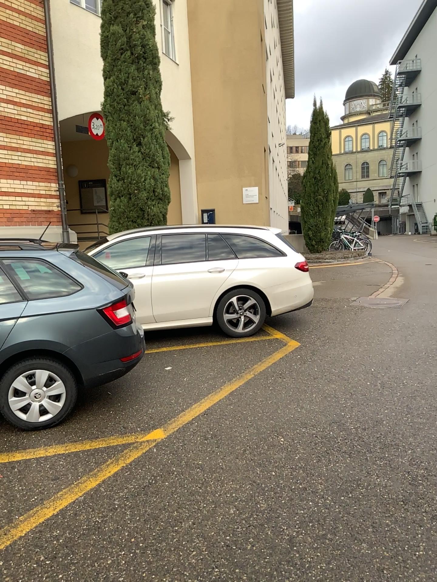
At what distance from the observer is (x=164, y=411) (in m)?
4.05

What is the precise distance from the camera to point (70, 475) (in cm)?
311

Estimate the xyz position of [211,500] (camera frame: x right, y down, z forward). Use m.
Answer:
(-0.03, 1.24, 2.78)

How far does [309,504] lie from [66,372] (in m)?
2.10

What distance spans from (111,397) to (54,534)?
6.22 feet

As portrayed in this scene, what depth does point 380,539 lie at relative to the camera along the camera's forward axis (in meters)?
2.41

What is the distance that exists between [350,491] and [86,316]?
229cm

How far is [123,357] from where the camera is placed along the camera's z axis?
4.11m

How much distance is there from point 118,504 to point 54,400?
1.30m

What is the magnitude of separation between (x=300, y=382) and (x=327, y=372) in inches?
13.6

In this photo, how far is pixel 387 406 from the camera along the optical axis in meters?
3.95

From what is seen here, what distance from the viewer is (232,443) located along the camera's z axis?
3449 mm

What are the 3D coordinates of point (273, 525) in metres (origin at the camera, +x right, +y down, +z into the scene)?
(0.29, 1.26, 2.54)

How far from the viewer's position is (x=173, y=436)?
359 cm

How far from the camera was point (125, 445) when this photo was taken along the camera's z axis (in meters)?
3.48

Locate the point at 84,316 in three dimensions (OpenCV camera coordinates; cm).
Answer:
(-106, 25, 384)

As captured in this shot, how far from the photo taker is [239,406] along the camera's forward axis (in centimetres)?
407
